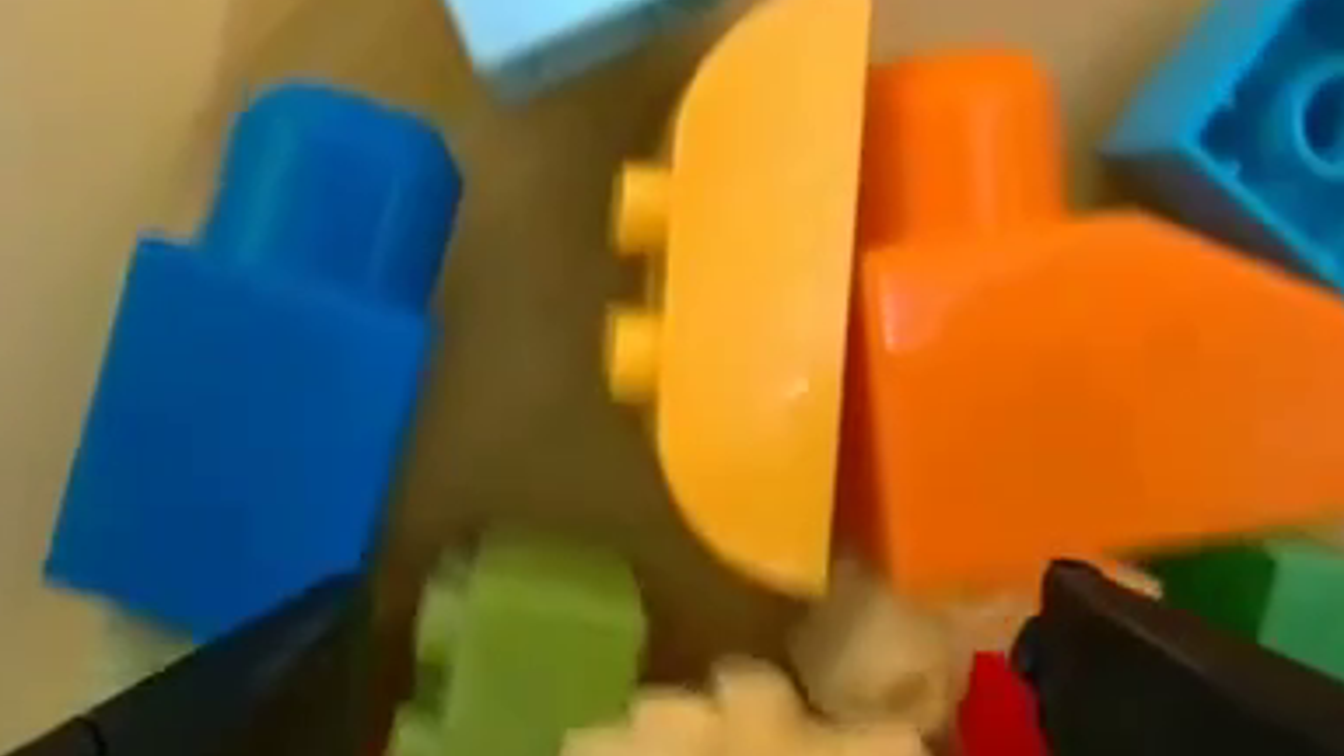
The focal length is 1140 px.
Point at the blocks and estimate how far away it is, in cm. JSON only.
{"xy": [796, 442], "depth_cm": 12.2}
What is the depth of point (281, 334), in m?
0.119
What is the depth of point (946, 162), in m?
0.124
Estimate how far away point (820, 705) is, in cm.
13.6
